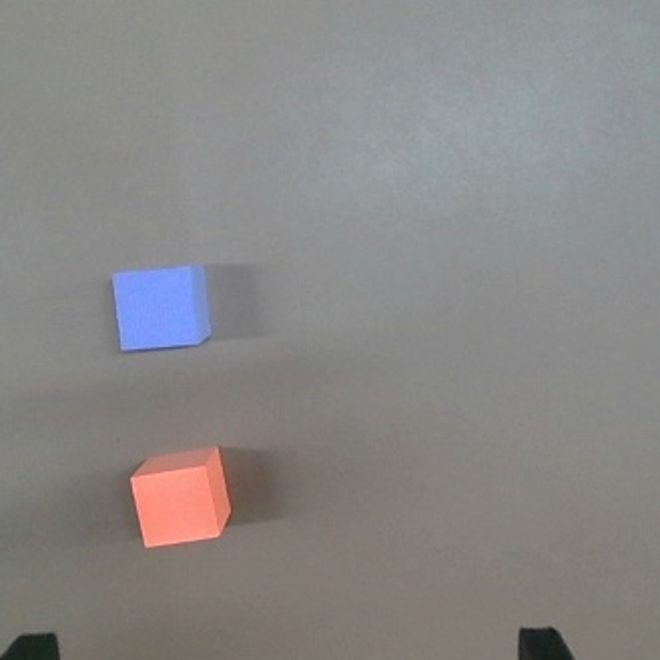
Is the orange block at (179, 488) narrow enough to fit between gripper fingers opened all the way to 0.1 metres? Yes
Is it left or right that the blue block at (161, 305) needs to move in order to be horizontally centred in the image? right
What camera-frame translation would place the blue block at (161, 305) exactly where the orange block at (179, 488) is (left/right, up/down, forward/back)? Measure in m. right by 0.009, down by 0.143, forward by 0.024
